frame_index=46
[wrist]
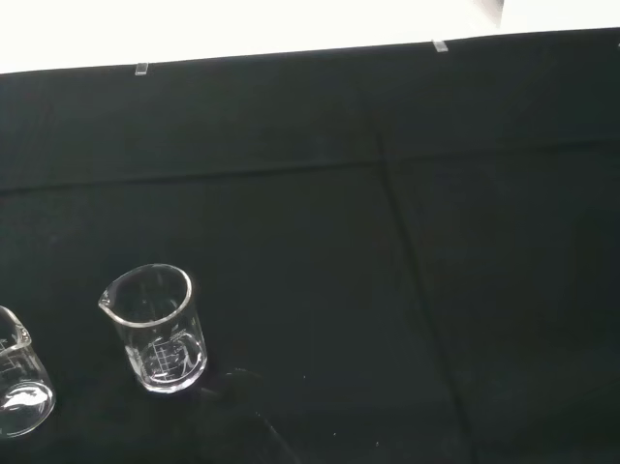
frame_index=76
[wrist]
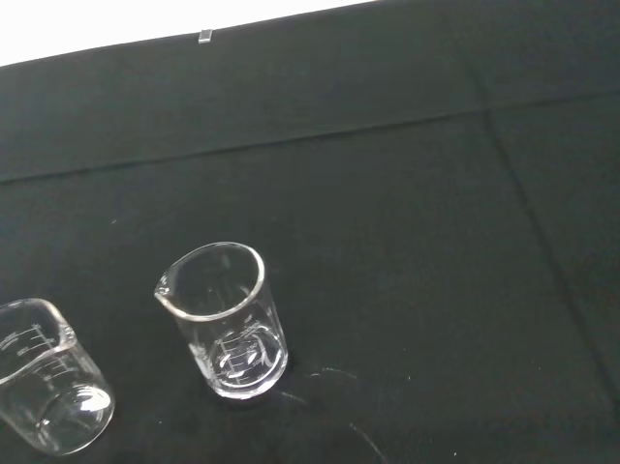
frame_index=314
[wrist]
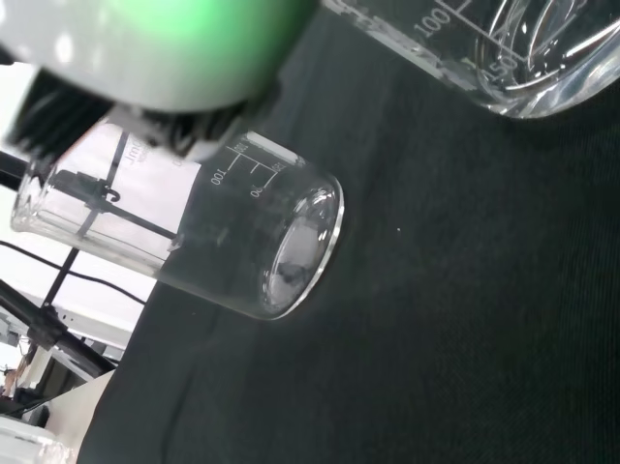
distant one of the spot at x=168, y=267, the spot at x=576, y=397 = The spot at x=168, y=267.
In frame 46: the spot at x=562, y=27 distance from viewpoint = 43.9 inches.
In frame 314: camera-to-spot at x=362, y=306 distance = 6.6 inches.
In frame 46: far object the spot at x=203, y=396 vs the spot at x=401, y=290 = The spot at x=401, y=290.
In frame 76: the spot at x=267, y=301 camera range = 15.5 inches.
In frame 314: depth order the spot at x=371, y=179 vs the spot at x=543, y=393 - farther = The spot at x=371, y=179.
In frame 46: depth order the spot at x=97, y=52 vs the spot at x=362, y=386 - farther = The spot at x=97, y=52.
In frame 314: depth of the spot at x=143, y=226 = 7.7 inches.
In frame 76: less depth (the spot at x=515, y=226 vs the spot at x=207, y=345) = The spot at x=207, y=345.
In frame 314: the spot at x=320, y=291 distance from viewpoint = 7.8 inches.
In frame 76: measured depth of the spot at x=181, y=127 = 28.2 inches.
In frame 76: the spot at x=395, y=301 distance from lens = 18.4 inches.
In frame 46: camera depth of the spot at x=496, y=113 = 33.1 inches.
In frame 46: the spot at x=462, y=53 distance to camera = 38.5 inches.
